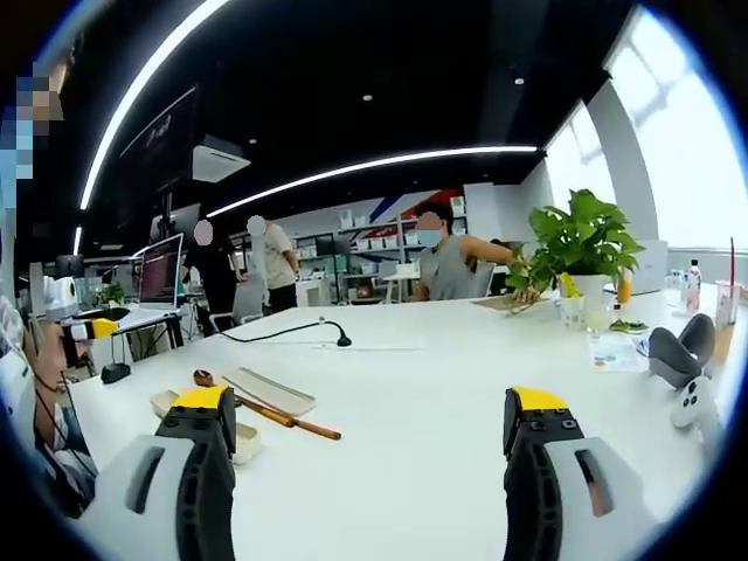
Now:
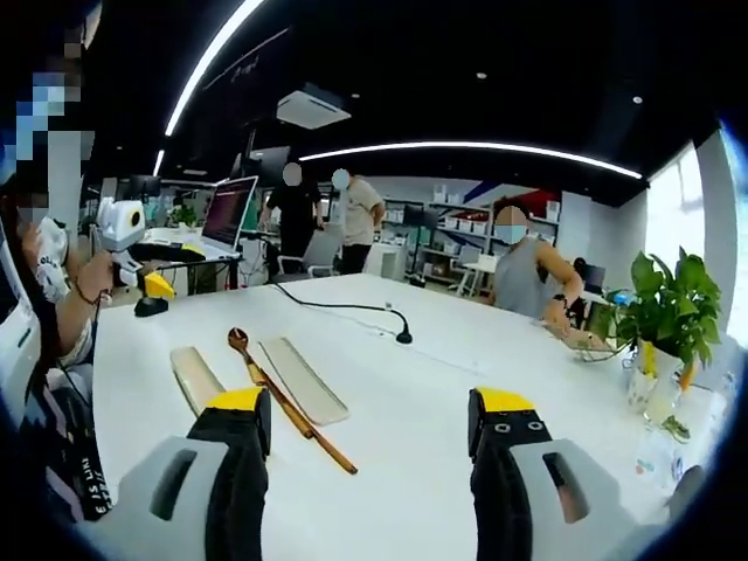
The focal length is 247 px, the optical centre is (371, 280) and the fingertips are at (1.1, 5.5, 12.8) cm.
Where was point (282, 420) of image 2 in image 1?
[262, 421]
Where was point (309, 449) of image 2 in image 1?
[292, 434]
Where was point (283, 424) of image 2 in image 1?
[264, 423]
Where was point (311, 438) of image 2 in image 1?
[293, 426]
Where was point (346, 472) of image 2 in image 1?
[331, 440]
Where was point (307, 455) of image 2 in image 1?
[292, 438]
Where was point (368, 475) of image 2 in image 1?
[350, 437]
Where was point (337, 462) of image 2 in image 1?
[320, 435]
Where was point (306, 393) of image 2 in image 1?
[277, 398]
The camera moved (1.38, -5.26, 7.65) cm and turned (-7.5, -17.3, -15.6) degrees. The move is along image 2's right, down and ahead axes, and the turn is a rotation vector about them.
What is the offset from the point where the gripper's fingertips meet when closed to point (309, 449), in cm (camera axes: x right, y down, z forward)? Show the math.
Match in image 1: (292, 434)
Lens distortion: too large to triangulate
Depth ≈ 21.5 cm
Right of the camera ≈ -6.8 cm
Down from the camera ≈ 18.3 cm
Offset = (right, down, depth) - fingertips = (-6.8, 18.3, 21.5) - (1.1, 5.5, 12.8) = (-7.9, 12.8, 8.7) cm
Between the fingers? no
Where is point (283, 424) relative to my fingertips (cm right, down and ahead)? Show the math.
Match in image 1: (264, 423)
Lens distortion: too large to triangulate
Depth ≈ 24.4 cm
Right of the camera ≈ -10.6 cm
Down from the camera ≈ 17.2 cm
Offset = (right, down, depth) - fingertips = (-10.6, 17.2, 24.4) - (1.1, 5.5, 12.8) = (-11.7, 11.7, 11.6) cm
Between the fingers? no
